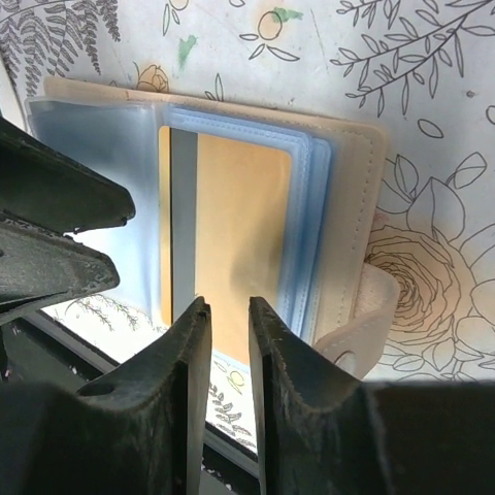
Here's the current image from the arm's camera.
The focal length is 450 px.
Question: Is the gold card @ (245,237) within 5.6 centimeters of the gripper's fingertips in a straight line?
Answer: yes

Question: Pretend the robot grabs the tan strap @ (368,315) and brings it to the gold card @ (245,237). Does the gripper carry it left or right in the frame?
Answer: left

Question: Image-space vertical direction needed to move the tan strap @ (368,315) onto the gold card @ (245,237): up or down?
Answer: up

